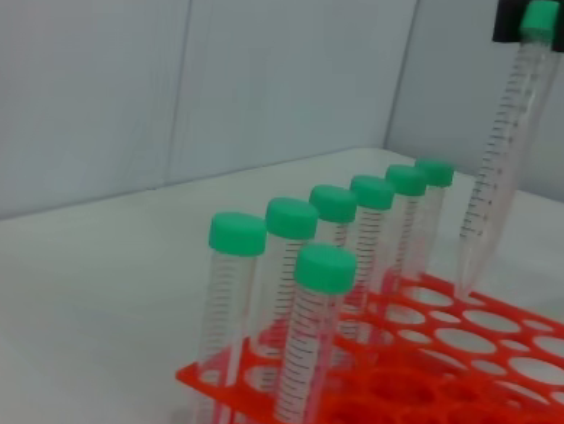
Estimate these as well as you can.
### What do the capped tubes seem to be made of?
Clear plastic

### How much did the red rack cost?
I can't tell the rack's price from a photo.

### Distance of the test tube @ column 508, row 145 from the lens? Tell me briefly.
0.415 metres or so.

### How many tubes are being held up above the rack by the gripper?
One tube is being held up above the rack.

